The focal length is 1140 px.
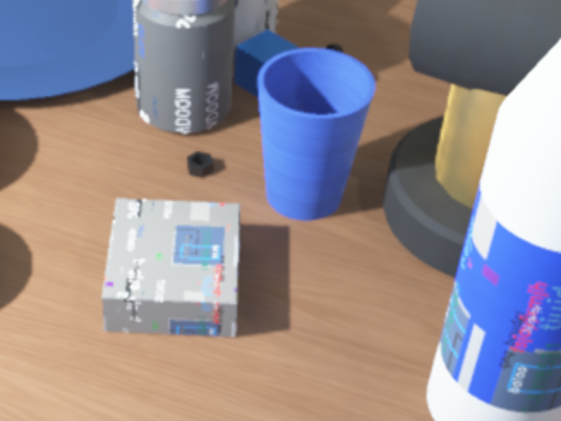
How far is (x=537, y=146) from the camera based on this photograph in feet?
1.572

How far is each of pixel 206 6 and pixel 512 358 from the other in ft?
0.993

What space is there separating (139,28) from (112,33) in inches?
4.96

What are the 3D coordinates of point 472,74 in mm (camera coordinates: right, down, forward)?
(102, -72, 627)

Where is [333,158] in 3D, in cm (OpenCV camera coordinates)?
(3.1, -3.0, 68.8)

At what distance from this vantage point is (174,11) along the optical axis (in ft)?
2.344

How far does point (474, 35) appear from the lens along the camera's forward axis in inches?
23.98

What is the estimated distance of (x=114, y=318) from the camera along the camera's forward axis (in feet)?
2.089

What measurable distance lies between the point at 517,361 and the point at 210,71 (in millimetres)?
302

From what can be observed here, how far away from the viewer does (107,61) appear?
81.9 cm

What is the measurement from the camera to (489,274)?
0.529m

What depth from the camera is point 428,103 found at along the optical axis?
32.45 inches

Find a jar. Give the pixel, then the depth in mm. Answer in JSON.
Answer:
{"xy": [184, 40], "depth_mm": 725}

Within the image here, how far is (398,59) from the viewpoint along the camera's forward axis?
33.97 inches

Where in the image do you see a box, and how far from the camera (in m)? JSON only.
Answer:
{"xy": [172, 268], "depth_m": 0.645}
